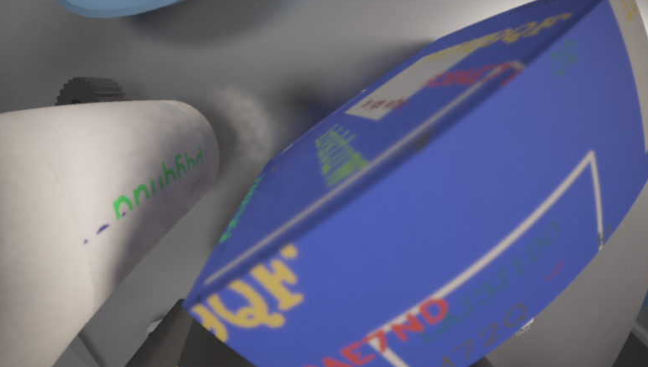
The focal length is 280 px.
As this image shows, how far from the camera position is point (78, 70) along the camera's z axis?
95 millimetres

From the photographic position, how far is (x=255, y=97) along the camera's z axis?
0.108 meters

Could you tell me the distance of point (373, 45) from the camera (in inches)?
4.15

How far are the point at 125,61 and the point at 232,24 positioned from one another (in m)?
0.055

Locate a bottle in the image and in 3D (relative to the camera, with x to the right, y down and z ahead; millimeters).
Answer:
[63,220], at (-40, 6, 29)

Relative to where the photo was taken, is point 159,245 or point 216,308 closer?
point 216,308

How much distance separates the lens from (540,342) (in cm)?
17.7

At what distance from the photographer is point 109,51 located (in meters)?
0.095

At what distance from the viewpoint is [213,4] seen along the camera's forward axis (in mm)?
95

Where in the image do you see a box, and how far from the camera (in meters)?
[442, 199], 0.026 meters

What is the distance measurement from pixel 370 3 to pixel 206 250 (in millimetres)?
136

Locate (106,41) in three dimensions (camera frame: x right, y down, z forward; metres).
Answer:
(-0.104, -0.069, 0.093)

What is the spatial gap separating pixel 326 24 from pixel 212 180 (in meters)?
0.080

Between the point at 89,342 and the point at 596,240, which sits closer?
the point at 596,240

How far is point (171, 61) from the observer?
3.96 inches

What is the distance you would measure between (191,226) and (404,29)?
132mm

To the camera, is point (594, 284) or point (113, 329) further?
point (594, 284)

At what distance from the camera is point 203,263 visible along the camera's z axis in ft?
0.420

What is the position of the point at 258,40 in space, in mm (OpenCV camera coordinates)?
(-26, -59, 102)
